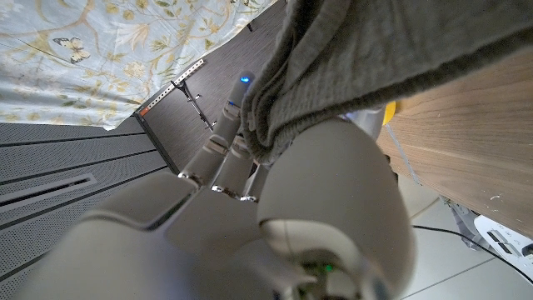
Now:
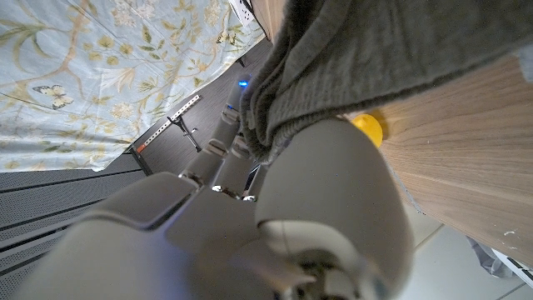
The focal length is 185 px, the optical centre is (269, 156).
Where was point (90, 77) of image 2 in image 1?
[106, 31]
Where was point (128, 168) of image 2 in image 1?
[134, 131]
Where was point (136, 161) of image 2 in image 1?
[140, 124]
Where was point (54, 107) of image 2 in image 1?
[72, 60]
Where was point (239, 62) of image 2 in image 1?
[249, 26]
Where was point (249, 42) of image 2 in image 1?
[263, 3]
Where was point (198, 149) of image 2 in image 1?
[202, 117]
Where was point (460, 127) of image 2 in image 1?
[471, 101]
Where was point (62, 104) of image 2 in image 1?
[79, 58]
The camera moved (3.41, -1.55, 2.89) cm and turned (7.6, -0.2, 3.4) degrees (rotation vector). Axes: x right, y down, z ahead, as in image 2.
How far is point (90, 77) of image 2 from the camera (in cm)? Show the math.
Same point in image 1: (106, 31)
Lens distortion: small, but non-square pixels can throw off triangulation
Estimated depth ≈ 47.7 cm
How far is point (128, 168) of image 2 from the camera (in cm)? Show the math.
Same point in image 1: (134, 131)
Lens distortion: small
With the camera's turn undone = (134, 131) rotated by (-7.6, 0.2, -3.4) degrees = (135, 164)
Shift in x = 135 − 128 = 7 px, too small to triangulate
Estimated depth ≈ 180.1 cm
